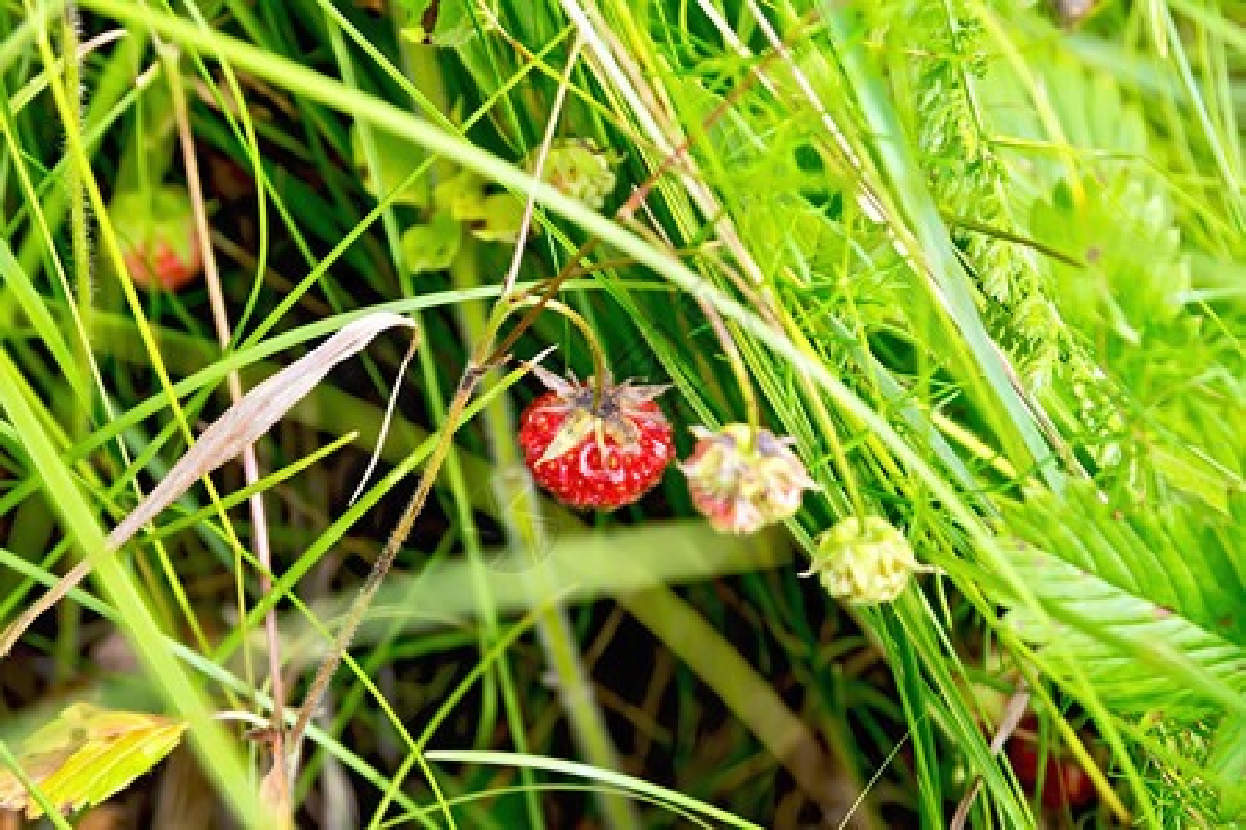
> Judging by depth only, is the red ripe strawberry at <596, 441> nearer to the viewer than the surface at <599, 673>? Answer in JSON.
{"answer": true}
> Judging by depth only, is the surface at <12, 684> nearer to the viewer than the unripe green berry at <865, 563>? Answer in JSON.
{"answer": false}
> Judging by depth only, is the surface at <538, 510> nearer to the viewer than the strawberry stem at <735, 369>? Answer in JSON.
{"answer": false}
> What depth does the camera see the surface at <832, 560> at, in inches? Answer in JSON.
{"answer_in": 6.2}
